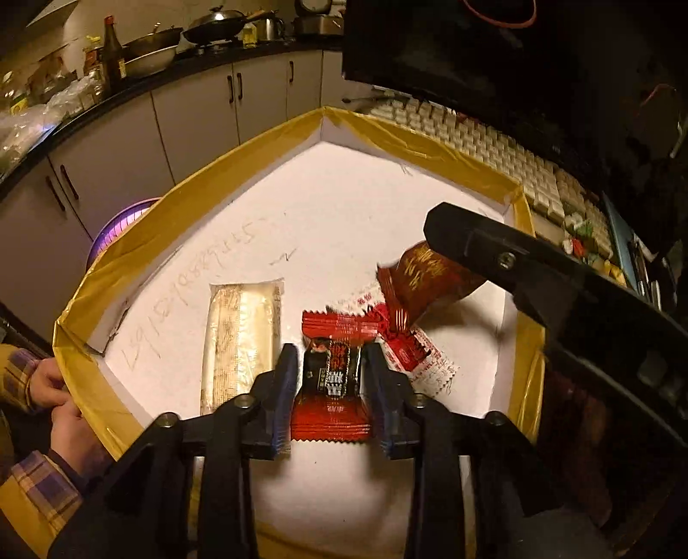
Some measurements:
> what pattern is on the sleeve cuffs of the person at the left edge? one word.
plaid
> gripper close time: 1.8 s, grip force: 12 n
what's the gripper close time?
the gripper close time is 1.8 s.
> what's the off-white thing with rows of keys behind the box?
it's a computer keyboard.
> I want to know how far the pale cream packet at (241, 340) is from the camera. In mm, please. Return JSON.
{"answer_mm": 120}
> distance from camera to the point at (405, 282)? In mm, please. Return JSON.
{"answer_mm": 133}
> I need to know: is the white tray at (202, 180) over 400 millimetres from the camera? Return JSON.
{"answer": false}
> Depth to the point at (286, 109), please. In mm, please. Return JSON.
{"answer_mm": 1139}
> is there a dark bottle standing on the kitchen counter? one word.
yes
